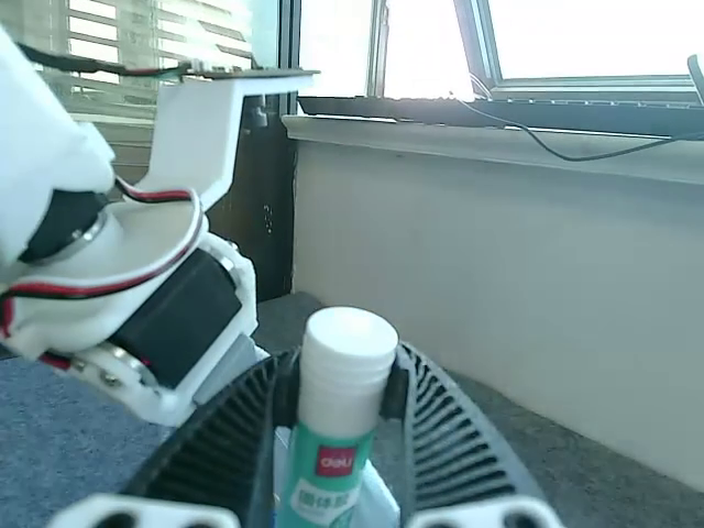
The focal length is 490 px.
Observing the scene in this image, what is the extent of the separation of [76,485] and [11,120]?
334 mm

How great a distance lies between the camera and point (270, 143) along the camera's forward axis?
2.290ft

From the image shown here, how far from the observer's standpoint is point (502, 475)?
84 millimetres

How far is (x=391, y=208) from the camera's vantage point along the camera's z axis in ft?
1.970

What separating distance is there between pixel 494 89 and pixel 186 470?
917 millimetres

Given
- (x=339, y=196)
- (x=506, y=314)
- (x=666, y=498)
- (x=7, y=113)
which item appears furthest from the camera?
(x=339, y=196)

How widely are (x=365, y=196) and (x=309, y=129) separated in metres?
0.119

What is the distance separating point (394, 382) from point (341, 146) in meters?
0.556

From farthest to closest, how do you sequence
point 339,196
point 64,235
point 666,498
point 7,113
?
point 339,196 > point 666,498 > point 64,235 > point 7,113

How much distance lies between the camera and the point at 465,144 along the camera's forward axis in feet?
1.579

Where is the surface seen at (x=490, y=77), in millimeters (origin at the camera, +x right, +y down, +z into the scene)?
(220, -332, 882)

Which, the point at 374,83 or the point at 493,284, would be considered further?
the point at 374,83

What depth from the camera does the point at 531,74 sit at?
842 millimetres

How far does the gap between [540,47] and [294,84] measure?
75.9cm

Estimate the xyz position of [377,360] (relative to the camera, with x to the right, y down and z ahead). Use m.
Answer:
(0.003, 0.022, 0.114)

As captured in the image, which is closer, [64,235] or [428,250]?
[64,235]

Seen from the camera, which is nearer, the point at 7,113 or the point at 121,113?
the point at 7,113

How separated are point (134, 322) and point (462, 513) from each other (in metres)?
0.085

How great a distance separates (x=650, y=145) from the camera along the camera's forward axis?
14.07 inches

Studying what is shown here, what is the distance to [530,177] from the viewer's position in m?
0.465

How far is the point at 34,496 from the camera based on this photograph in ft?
1.085

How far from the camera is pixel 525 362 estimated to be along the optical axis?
0.501m

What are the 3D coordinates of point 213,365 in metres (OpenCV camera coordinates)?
(-0.043, 0.029, 0.141)
